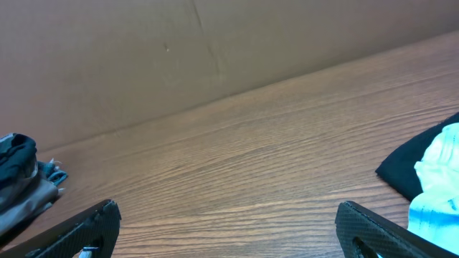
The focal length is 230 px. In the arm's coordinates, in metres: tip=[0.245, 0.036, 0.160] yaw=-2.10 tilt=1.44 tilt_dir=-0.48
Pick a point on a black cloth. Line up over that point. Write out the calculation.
Black cloth: pixel (396, 171)
Going straight down, the gripper lands: below the picture
Gap right in the picture ≈ 0.145 m
Gap up in the picture ≈ 0.136 m
Picture right, in the arm's axes = (cos(yaw), sin(yaw)) = (cos(-2.10), sin(-2.10)) = (-0.505, -0.863)
Picture up, in the arm's axes = (-sin(yaw), cos(yaw)) = (0.863, -0.505)
Move = gap right × picture right + gap up × picture up = 0.145 × (-0.505, -0.863) + 0.136 × (0.863, -0.505) = (0.044, -0.194) m
Target = tip + move = (0.245, 0.036) + (0.044, -0.194) = (0.289, -0.158) m
Length of the move = √(0.044² + (-0.194)²) = 0.199 m
Lined up already (within 0.02 m)? 0.199 ≥ 0.02, so no
